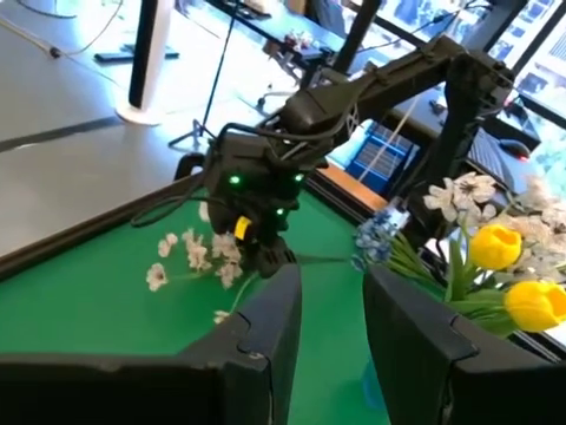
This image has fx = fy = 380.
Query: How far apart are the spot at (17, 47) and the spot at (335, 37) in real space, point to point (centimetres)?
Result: 222 cm
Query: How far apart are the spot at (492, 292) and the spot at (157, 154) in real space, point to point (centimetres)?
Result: 225 cm
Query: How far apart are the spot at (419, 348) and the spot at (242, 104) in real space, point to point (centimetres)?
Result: 335 cm
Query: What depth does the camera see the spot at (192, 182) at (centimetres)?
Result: 70 cm
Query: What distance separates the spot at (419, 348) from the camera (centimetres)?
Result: 7 cm
